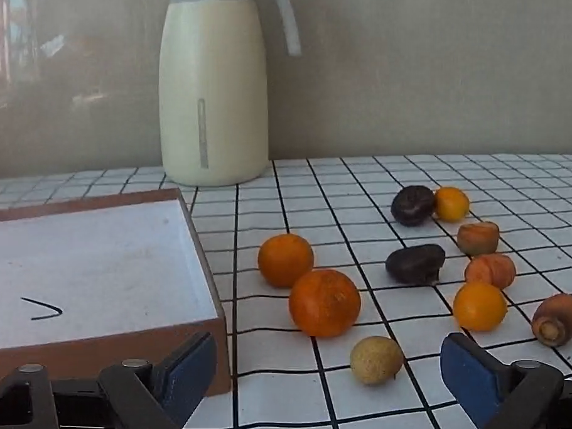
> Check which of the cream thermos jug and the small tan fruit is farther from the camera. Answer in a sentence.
Between the cream thermos jug and the small tan fruit, the greater distance from the camera belongs to the cream thermos jug.
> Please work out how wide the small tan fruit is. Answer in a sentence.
A gripper closing on the small tan fruit needs an opening of about 0.028 metres.
